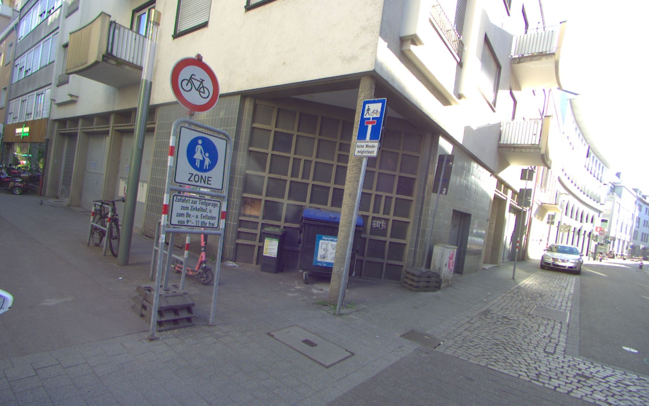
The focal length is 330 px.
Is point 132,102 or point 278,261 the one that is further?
point 132,102

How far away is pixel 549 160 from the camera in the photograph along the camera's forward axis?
12.7m

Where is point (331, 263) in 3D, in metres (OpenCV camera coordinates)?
(0.12, 0.97, 6.58)

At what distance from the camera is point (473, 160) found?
1019 cm

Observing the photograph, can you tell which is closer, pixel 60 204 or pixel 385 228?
pixel 385 228

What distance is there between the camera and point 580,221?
163 ft

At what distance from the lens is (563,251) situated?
65.3 feet

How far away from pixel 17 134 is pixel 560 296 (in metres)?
29.0

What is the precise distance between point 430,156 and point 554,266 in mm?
14006

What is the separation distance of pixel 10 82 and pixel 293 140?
91.5 ft

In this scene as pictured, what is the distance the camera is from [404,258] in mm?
8002

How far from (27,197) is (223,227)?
1787 cm

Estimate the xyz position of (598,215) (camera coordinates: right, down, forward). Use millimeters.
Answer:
(47563, 612, 58208)

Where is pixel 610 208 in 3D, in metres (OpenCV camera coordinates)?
(58.15, -0.66, 68.18)

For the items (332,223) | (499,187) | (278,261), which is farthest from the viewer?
(499,187)

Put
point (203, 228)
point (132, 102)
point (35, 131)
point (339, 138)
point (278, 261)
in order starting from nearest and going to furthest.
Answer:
point (203, 228), point (278, 261), point (339, 138), point (132, 102), point (35, 131)

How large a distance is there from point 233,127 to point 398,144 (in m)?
3.78

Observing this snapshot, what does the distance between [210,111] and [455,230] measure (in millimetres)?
8984

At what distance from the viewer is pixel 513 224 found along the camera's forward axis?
19.4 meters

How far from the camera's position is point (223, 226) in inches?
151

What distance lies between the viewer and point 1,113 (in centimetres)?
2560

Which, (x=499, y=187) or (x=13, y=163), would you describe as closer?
(x=499, y=187)

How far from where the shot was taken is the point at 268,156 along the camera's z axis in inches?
294
